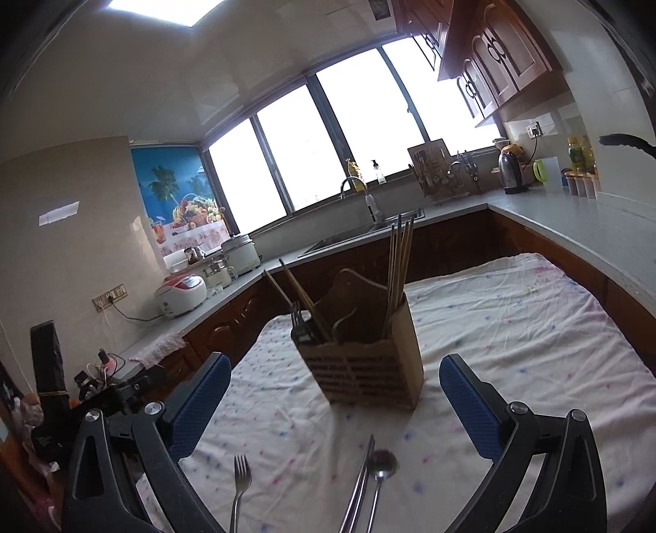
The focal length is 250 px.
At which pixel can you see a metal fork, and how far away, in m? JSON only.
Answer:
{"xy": [240, 488], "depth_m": 0.237}

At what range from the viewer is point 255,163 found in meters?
2.138

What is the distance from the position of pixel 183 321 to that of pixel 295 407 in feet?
3.599

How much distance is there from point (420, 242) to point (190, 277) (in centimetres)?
136.1

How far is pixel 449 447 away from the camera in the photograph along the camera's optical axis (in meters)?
0.213

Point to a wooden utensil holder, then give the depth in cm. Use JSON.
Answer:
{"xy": [365, 349], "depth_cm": 28.4}

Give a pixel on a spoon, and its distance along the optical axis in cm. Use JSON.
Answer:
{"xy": [381, 468], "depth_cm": 21.5}

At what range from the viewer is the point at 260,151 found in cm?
207.6

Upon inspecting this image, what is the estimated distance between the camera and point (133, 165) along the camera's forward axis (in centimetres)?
132.3

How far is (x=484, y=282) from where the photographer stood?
497 mm

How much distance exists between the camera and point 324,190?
2061mm

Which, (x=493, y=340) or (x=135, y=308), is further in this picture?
(x=135, y=308)

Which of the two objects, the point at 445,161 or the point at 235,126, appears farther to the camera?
the point at 235,126

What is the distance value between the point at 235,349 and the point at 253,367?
0.822m

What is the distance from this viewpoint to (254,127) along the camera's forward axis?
1.977 metres

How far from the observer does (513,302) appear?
1.267 ft

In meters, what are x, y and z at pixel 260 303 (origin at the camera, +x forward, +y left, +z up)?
(1.566, 0.460, -0.140)

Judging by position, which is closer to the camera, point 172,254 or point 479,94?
point 479,94

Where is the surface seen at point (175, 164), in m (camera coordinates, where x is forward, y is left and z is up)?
(1.850, 1.479, 1.096)

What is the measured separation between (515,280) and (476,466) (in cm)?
41.2
